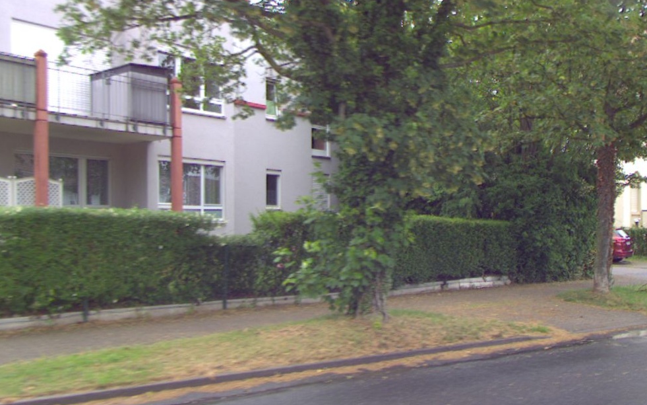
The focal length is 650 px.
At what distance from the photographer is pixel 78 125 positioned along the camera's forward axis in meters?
14.8

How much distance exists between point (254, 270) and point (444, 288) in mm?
4852

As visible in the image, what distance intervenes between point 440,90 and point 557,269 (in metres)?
11.7

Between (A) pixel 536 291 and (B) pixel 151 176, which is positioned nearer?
(A) pixel 536 291

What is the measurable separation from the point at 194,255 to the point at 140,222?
1258mm

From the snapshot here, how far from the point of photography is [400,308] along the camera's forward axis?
34.0 ft

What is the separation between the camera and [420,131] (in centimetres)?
909

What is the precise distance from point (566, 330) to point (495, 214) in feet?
26.1

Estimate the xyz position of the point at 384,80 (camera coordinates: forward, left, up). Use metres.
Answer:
(9.65, -0.90, 1.72)

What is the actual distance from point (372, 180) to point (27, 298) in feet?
17.6

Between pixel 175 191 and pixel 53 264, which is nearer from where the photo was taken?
pixel 53 264

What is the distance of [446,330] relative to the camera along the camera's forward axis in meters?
9.30

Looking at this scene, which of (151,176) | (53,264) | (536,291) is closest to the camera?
(53,264)

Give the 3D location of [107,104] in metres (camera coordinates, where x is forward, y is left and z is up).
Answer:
(15.22, 5.01, 2.18)

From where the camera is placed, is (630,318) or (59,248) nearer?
(59,248)

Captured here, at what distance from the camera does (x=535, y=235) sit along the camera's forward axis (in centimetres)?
1801

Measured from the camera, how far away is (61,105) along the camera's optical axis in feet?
51.5

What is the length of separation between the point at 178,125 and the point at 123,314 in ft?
21.6

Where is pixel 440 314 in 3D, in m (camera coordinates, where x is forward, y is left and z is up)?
(10.25, -1.85, -1.71)

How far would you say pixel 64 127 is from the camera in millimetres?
15072

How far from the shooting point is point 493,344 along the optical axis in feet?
29.7

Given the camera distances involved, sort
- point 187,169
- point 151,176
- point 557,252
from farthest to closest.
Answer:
point 557,252, point 187,169, point 151,176

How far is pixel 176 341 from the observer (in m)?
7.94
